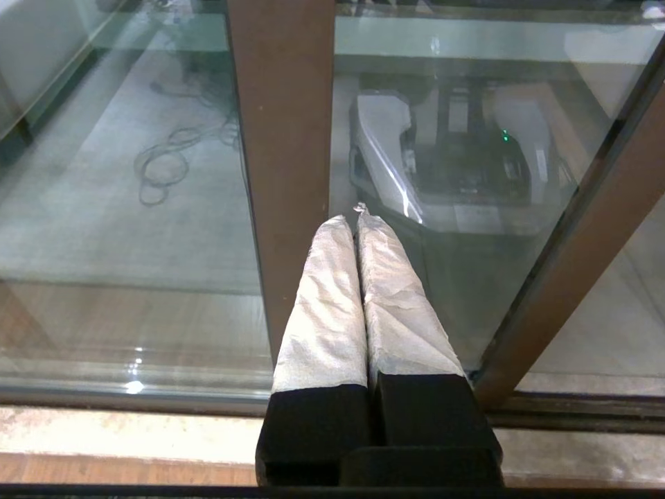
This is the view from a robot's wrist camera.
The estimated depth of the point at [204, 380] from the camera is 99.5 cm.
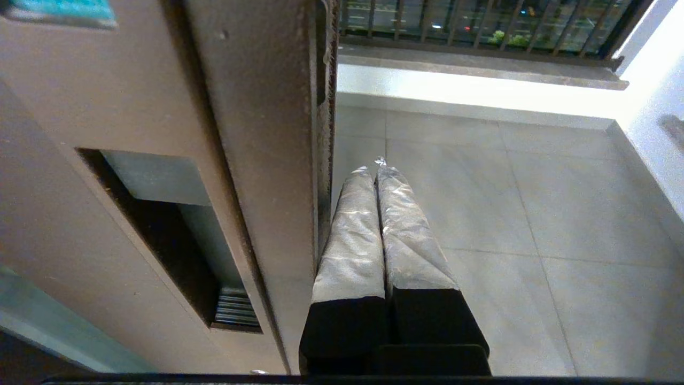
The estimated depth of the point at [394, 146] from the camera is 161.7 cm.
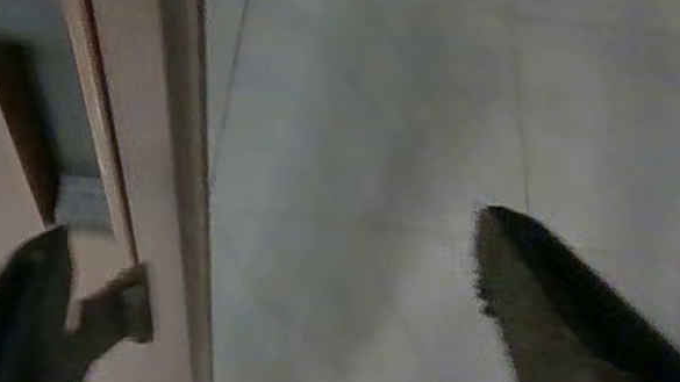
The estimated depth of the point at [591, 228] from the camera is 142.0 cm.
